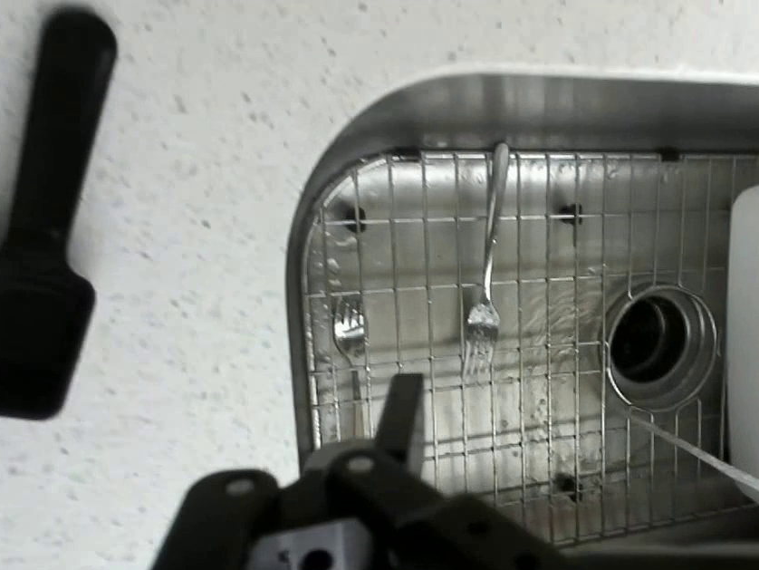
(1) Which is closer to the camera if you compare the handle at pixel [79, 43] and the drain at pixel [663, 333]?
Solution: handle
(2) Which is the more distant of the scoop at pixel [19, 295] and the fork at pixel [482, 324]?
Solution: fork
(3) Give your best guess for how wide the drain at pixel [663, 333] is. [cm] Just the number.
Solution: 11.0
